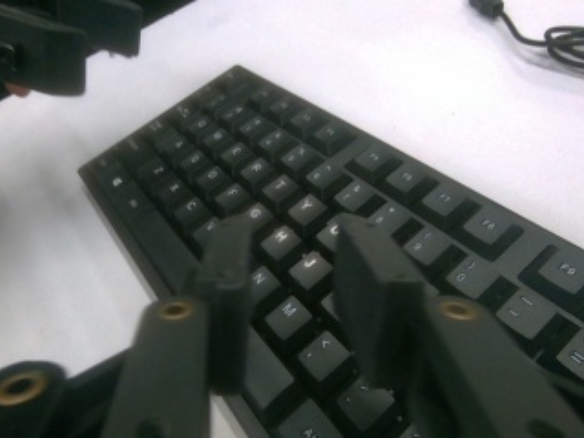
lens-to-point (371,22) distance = 31.1 cm.
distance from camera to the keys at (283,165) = 19.5 cm.
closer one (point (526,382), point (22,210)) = Point (526,382).
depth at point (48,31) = 12.1 cm.
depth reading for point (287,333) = 14.1 cm.
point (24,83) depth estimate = 13.0 cm.
